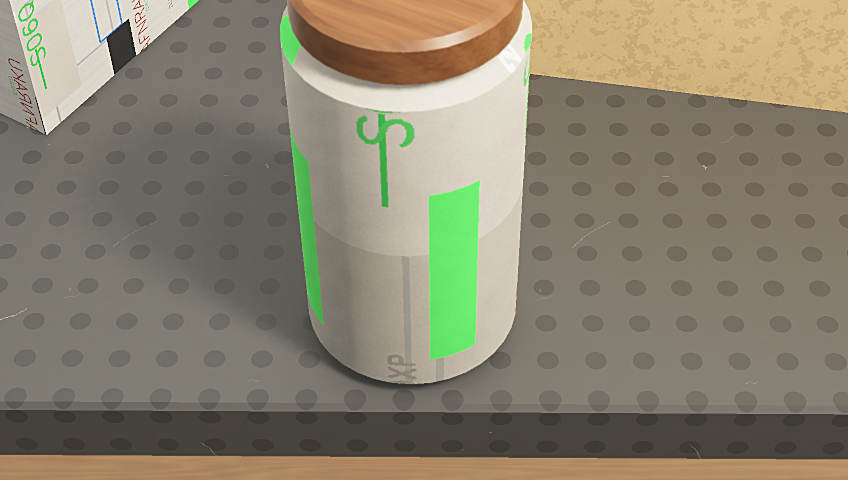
(1) how far the spot at pixel (694,446) from the spot at pixel (447,234)
(Unit: cm) Answer in JSON.
Solution: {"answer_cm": 12.7}
(2) If I'm looking through this camera, how far away is the spot at pixel (511,207)? (Unit: cm) Answer in JSON.
Solution: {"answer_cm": 44.0}
(3) Compared with the spot at pixel (679,24), is the spot at pixel (464,241) closer to the camera? Answer in JSON.
Solution: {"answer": true}
(4) Depth-wise, which is further back, the spot at pixel (723,450) or the spot at pixel (376,19)? Answer in JSON.
Solution: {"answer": "spot at pixel (723,450)"}
(5) Report the depth value at the spot at pixel (447,234). (Unit: cm) Answer in JSON.
Solution: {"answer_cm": 42.5}
(6) Depth to the spot at pixel (694,446), please. (Unit: cm) Answer in JSON.
Solution: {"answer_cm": 49.0}
(7) How far is the spot at pixel (679,24) located from the spot at pixel (464,241)? (Unit: cm) Answer in JSON.
Solution: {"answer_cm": 16.8}
